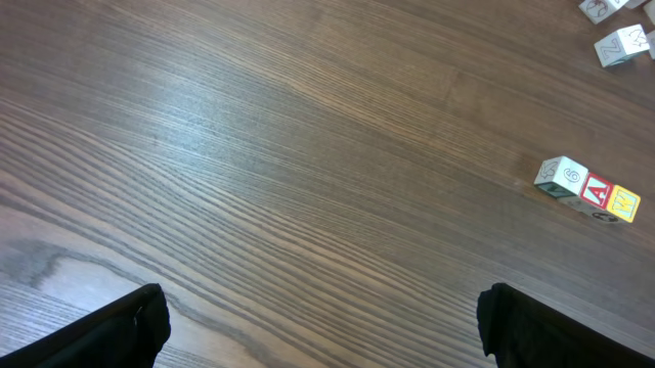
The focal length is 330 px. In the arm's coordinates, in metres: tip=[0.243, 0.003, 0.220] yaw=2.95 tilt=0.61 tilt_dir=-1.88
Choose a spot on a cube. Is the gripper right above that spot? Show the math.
Cube: at (563, 173)
Where the gripper would land: (307, 254)
Offset right in the picture ≈ 0.252 m
Offset up in the picture ≈ 0.081 m
Picture right, in the arm's axes = (cos(yaw), sin(yaw)) = (cos(2.95), sin(2.95)) = (-0.982, 0.190)
Picture up, in the arm's axes = (-sin(yaw), cos(yaw)) = (-0.190, -0.982)
Move = offset right × picture right + offset up × picture up = 0.252 × (-0.982, 0.190) + 0.081 × (-0.190, -0.982) = (-0.263, -0.032) m
Target = tip + move = (0.243, 0.003) + (-0.263, -0.032) = (-0.020, -0.029) m
Length of the move = √((-0.263)² + (-0.032)²) = 0.265 m
Lined up (within 0.02 m)? 0.265 ≥ 0.02, so no
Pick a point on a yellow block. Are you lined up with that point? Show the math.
Yellow block: at (624, 199)
Where the gripper would land: (307, 254)
Offset right in the picture ≈ 0.315 m
Offset up in the picture ≈ 0.055 m
Picture right, in the arm's axes = (cos(yaw), sin(yaw)) = (cos(2.95), sin(2.95)) = (-0.982, 0.190)
Picture up, in the arm's axes = (-sin(yaw), cos(yaw)) = (-0.190, -0.982)
Move = offset right × picture right + offset up × picture up = 0.315 × (-0.982, 0.190) + 0.055 × (-0.190, -0.982) = (-0.320, 0.006) m
Target = tip + move = (0.243, 0.003) + (-0.320, 0.006) = (-0.077, 0.009) m
Length of the move = √((-0.320)² + 0.006²) = 0.320 m
Lined up (within 0.02 m)? 0.320 ≥ 0.02, so no
